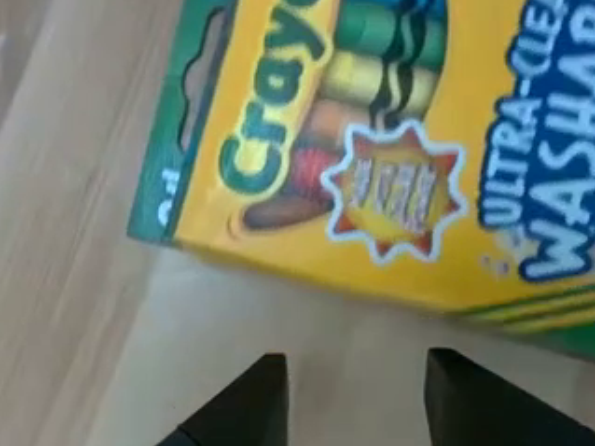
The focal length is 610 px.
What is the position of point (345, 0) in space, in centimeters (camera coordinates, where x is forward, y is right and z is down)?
(9.8, 0.8, -3.5)

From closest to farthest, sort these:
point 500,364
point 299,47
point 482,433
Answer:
1. point 482,433
2. point 299,47
3. point 500,364

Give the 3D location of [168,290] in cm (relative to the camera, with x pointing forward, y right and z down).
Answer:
(12.8, -2.7, 1.4)

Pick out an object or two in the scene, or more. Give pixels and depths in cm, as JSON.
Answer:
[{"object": "yellow-green crayon box", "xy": [482, 139], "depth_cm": 9.6}]

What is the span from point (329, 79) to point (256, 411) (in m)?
0.052

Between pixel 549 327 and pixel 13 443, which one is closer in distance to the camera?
pixel 549 327

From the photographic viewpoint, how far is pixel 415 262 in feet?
0.314

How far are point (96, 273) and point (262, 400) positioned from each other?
63mm

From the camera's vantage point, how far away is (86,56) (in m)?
0.135

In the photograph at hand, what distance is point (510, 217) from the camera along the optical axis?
9.5 centimetres

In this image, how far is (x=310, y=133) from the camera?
97 mm

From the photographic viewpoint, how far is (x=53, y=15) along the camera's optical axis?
13.7cm

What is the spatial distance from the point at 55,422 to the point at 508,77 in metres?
0.112

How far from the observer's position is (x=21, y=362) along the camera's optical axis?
129 millimetres

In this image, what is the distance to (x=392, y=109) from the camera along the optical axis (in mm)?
97

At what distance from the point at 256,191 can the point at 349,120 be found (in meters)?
0.019

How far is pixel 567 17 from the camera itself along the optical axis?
0.313 ft

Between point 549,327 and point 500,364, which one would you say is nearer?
point 549,327
